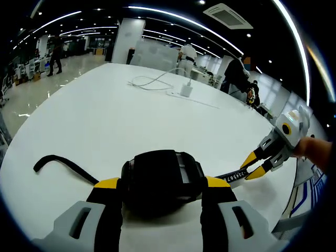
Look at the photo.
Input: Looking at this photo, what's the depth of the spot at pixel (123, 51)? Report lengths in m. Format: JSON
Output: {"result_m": 3.349}
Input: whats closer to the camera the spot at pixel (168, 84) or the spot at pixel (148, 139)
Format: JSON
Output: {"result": "spot at pixel (148, 139)"}
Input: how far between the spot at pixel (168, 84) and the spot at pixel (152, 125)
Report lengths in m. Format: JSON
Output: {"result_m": 0.409}
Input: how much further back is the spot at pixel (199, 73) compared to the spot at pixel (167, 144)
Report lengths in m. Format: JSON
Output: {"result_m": 2.414}
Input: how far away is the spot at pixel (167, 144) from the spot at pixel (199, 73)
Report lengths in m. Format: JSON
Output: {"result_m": 2.988}
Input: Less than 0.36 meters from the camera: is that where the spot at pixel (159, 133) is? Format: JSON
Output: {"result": true}
